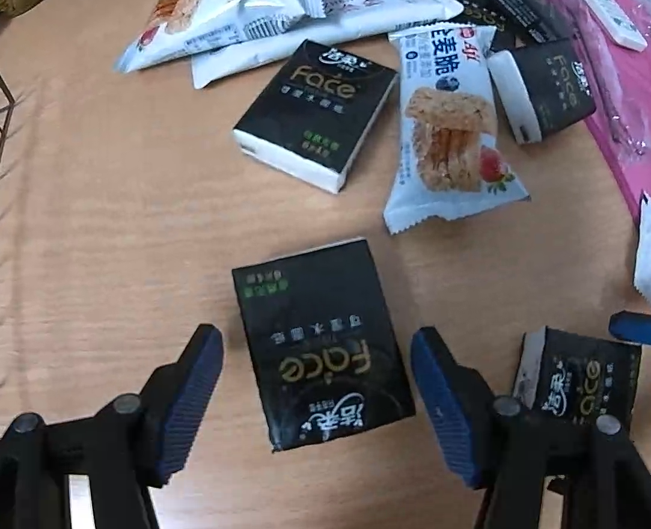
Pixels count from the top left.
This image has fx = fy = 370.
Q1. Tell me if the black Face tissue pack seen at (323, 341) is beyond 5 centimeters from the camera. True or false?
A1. true

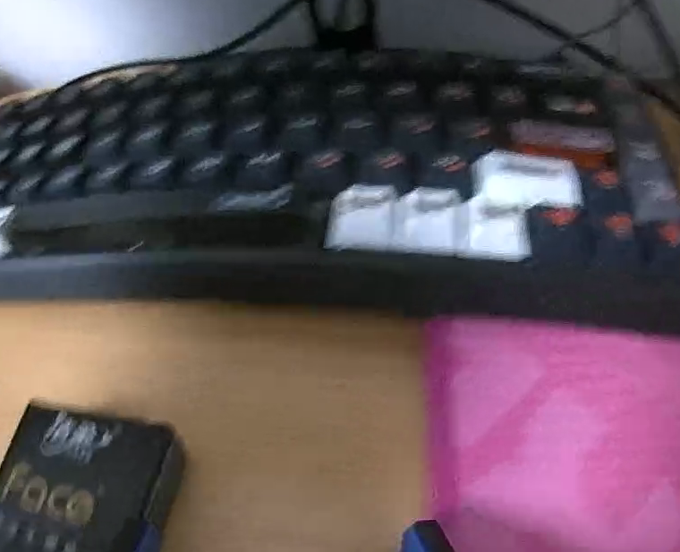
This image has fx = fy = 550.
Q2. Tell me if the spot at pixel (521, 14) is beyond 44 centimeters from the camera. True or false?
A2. false

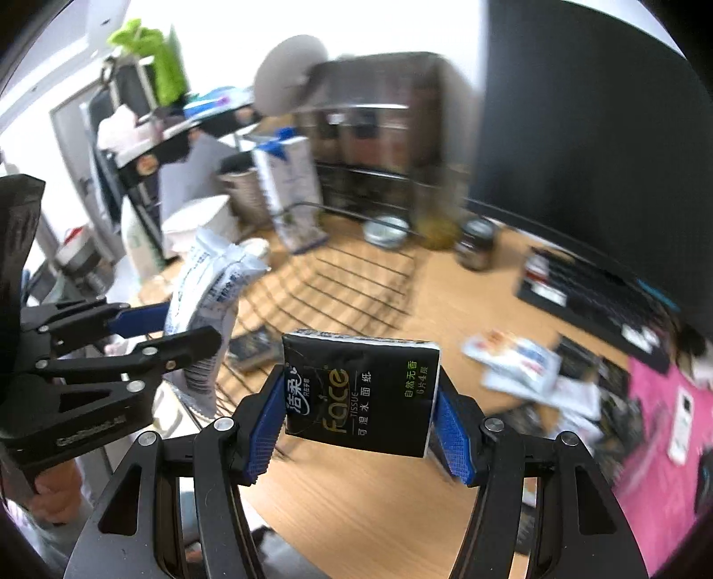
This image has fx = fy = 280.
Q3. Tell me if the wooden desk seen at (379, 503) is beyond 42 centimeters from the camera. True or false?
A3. false

